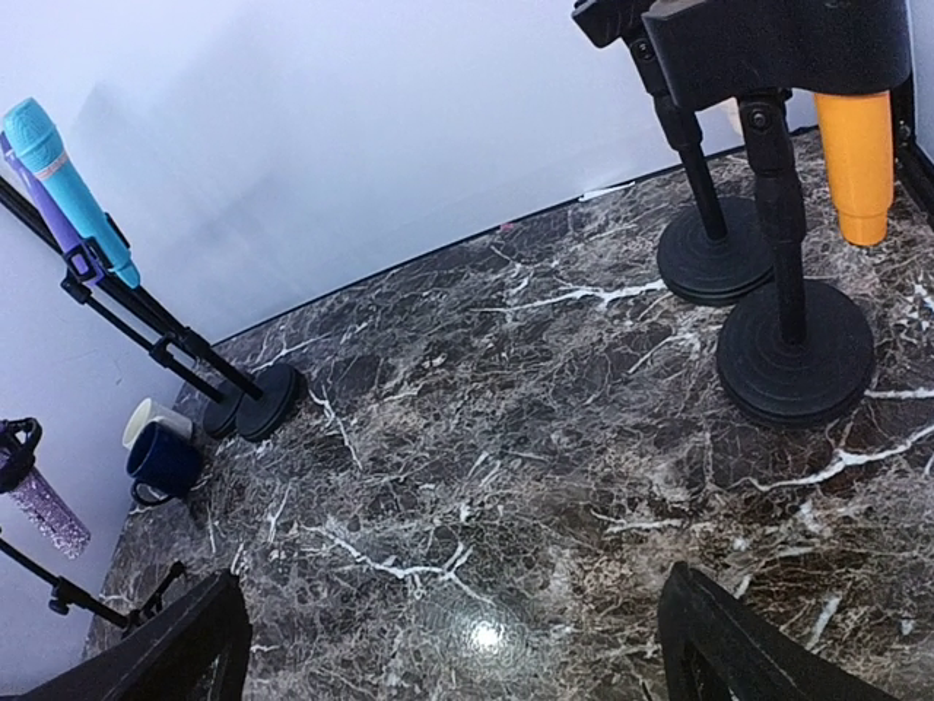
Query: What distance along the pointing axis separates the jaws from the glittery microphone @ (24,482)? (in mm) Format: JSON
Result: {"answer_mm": 168}
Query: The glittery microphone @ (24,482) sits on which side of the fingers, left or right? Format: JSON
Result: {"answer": "left"}
